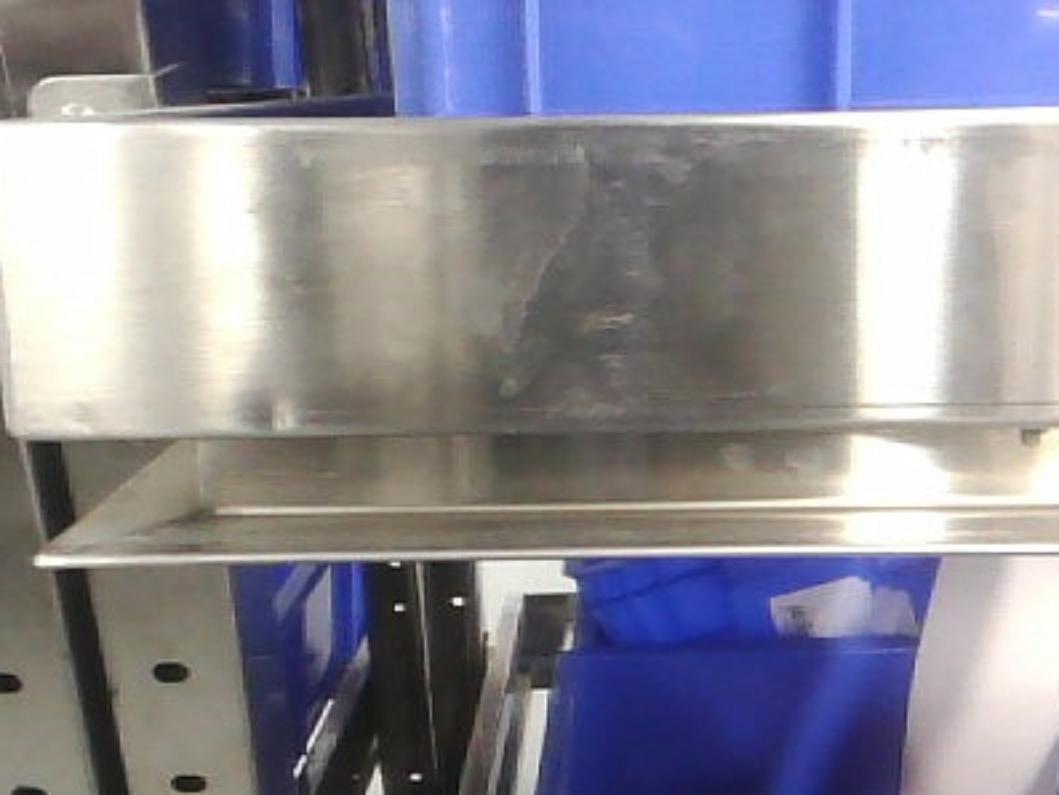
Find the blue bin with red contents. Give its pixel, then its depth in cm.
(636, 766), 92.0 cm
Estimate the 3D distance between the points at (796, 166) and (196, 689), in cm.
31.9
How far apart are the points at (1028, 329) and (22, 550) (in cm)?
34.2
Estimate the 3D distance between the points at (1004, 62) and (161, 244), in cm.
18.8
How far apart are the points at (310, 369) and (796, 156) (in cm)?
11.5
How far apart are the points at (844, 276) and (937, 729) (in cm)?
66.5
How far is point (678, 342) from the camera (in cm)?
29.0
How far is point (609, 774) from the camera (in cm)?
92.3
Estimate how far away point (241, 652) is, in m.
0.478
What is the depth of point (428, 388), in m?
0.292
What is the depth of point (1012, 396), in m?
0.291
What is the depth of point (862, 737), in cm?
90.9
